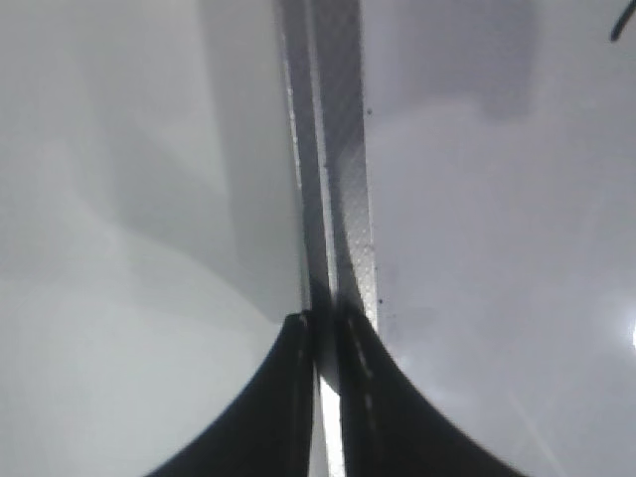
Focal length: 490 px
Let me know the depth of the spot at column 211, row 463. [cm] About 6.3 cm.
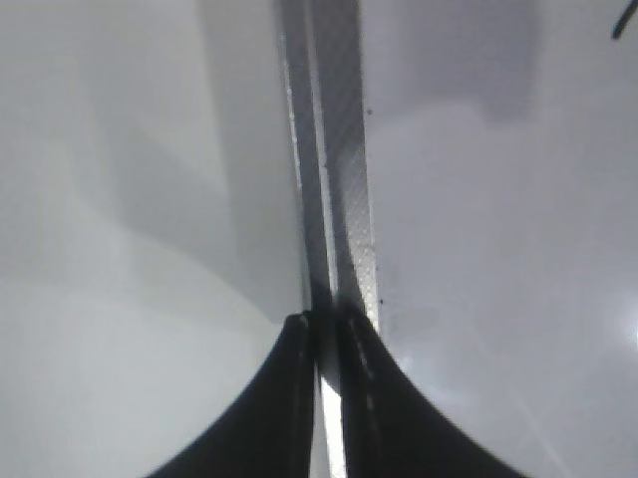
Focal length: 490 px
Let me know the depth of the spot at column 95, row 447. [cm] About 14.7 cm.
